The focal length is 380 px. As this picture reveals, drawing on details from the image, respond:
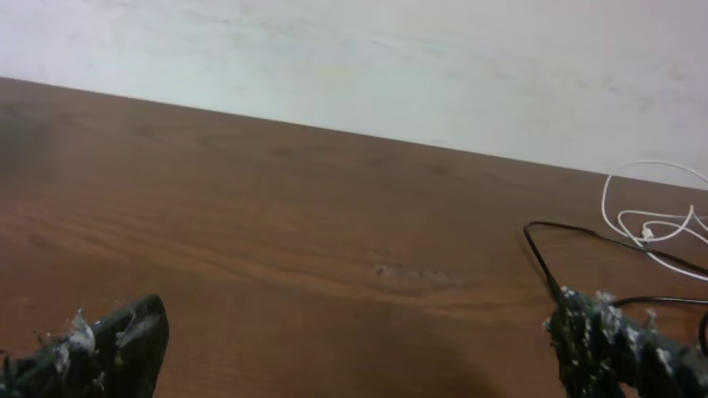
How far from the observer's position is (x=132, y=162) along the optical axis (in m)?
0.452

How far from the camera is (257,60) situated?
22.48 inches

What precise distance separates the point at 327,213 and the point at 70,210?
0.251 meters

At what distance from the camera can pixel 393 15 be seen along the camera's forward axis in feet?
1.716

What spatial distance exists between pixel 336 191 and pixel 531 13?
1.166ft

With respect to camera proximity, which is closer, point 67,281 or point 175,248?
point 67,281

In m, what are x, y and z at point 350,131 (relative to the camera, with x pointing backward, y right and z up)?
(-0.617, -0.006, 0.108)

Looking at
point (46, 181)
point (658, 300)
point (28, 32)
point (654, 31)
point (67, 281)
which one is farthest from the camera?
point (28, 32)

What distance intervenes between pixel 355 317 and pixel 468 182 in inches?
11.27

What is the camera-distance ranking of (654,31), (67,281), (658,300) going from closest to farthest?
(67,281)
(658,300)
(654,31)

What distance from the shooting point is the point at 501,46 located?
0.531 meters

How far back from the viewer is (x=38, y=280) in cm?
29.3

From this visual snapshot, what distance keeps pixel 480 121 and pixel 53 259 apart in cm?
55.0

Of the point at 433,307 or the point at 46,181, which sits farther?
the point at 46,181

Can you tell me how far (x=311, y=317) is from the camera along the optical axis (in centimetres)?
29.9

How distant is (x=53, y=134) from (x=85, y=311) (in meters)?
0.328

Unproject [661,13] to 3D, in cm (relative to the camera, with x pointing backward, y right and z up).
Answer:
(-49.4, 39.9, 24.1)

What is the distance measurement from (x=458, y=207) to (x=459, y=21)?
0.259 meters

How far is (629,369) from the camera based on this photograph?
0.069 metres

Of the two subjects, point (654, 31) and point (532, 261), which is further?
point (654, 31)

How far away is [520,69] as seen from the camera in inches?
21.47

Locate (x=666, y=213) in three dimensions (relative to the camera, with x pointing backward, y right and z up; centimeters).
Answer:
(-51.4, 41.9, -1.9)

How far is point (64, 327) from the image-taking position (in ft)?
0.861
